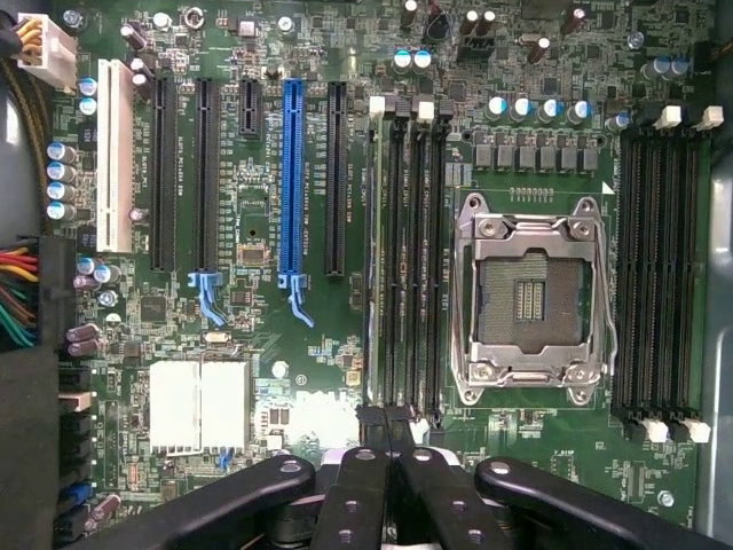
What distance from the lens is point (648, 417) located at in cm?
21.4

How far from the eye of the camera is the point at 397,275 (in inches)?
8.63

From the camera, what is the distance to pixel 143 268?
8.56 inches

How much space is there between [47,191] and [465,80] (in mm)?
205

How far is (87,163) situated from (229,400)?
0.434ft

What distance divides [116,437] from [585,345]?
0.770 feet

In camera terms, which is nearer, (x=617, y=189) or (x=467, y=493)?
(x=467, y=493)

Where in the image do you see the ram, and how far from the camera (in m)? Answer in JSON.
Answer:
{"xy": [371, 251], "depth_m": 0.218}

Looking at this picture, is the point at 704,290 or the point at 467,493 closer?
the point at 467,493

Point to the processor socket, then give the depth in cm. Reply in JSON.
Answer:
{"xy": [528, 299], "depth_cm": 22.1}

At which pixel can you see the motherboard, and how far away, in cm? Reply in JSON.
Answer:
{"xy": [252, 356], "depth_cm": 22.0}

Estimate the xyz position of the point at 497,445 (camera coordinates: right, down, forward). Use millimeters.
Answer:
(66, 83, 225)

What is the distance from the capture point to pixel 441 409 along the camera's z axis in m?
0.224

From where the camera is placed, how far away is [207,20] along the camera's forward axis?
215mm

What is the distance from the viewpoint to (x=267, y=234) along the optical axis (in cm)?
21.9

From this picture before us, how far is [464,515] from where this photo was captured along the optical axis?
0.267 feet

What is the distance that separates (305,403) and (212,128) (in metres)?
0.140

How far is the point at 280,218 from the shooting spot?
0.717 ft

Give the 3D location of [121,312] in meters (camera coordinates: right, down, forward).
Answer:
(-0.118, 0.016, 0.218)
